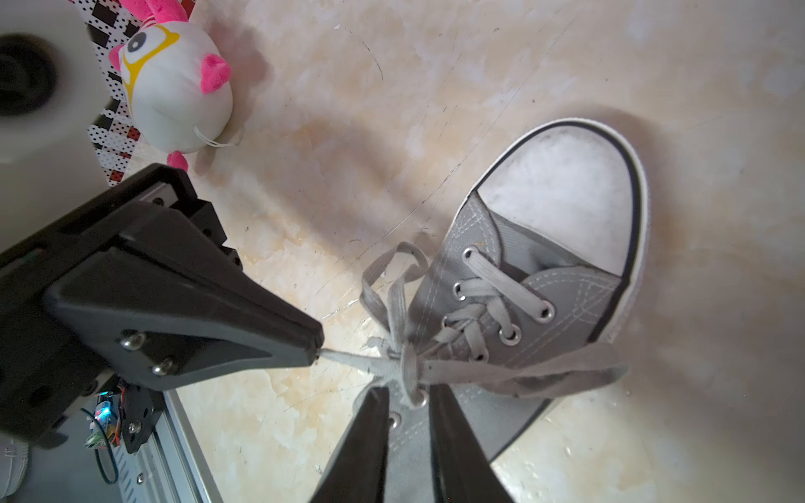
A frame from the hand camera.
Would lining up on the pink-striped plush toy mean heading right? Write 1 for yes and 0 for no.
0
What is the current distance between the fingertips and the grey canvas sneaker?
5.8 cm.
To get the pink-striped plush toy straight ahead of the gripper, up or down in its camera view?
Up.
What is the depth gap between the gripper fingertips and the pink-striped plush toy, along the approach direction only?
24.5 cm.
